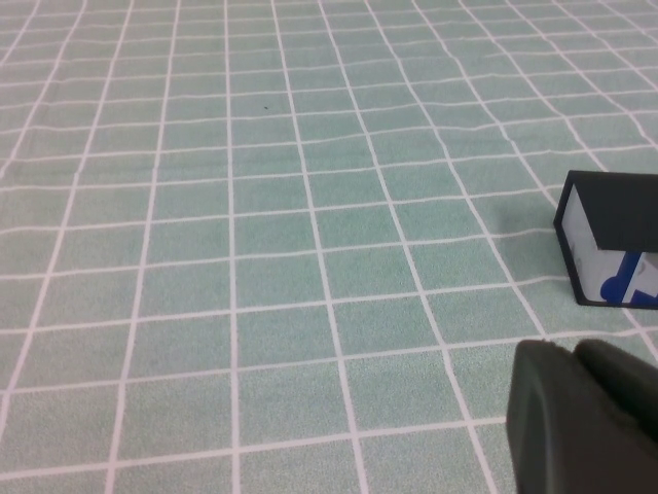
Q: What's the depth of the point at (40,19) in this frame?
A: 627 millimetres
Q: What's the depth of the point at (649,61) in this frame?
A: 524 millimetres
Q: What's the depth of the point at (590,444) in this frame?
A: 78 millimetres
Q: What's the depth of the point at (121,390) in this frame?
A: 273 millimetres
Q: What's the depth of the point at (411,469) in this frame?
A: 241 millimetres
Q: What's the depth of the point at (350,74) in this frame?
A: 514 millimetres
